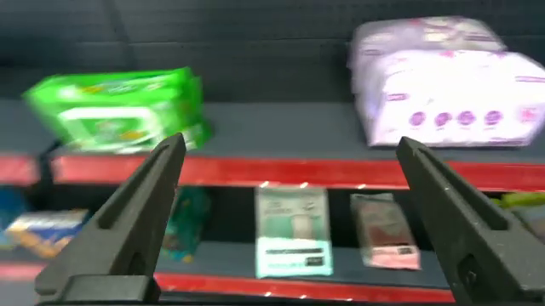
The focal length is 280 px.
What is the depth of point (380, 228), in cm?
69.5
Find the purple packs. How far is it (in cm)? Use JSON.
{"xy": [450, 85], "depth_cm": 33.3}
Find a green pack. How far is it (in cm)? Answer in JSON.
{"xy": [119, 107], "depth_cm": 33.5}
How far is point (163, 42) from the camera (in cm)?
58.1
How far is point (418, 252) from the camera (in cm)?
65.2
